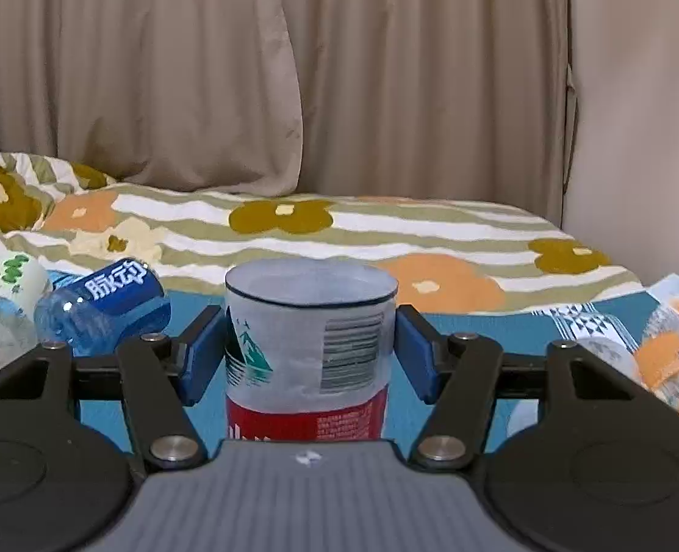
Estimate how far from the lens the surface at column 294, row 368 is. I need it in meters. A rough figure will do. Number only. 0.12
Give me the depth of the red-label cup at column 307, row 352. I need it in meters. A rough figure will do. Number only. 0.11
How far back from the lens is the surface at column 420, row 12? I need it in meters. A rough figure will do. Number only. 1.16
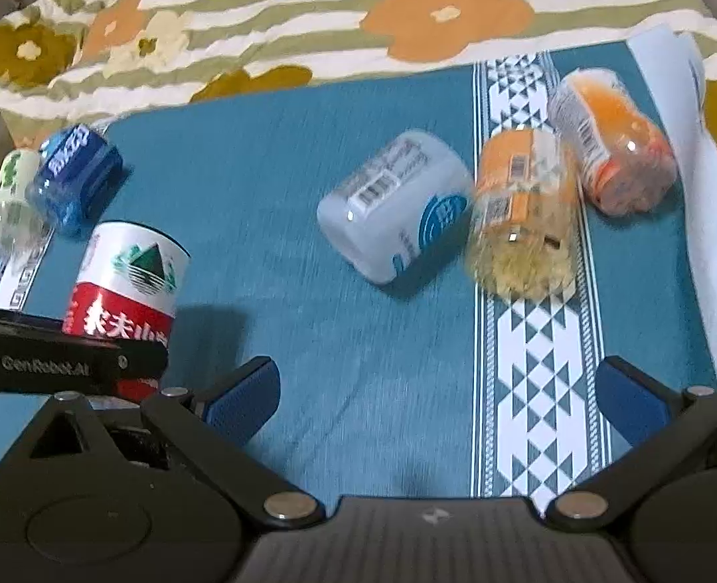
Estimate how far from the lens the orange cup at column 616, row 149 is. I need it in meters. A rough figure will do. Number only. 0.23
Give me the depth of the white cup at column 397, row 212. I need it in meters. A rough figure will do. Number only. 0.25
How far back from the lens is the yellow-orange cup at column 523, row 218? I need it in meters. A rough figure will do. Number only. 0.22
